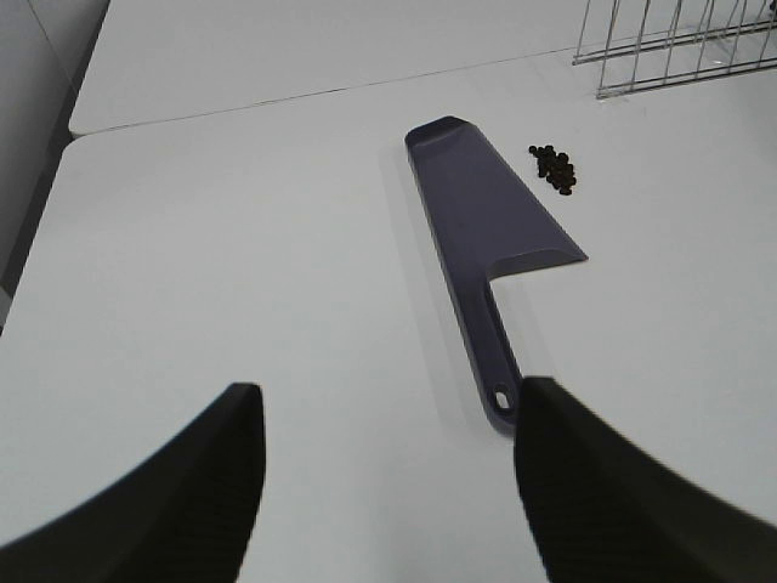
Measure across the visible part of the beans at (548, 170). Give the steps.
Actual span ~ 3.2 cm
Edges: (537, 175), (569, 163)
Span in the image = sqrt((569 - 537)**2 + (175 - 163)**2) = 34 px
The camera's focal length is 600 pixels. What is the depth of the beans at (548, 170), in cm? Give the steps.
Distance = focal length * actual span / span in the image = 600 * 3.2 / 34 = 56.5 cm
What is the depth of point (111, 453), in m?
0.406
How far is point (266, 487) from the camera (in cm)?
38.1
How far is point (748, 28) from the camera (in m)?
0.692
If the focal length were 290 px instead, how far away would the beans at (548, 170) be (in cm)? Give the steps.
Distance = focal length * actual span / span in the image = 290 * 3.2 / 34 = 27.3 cm
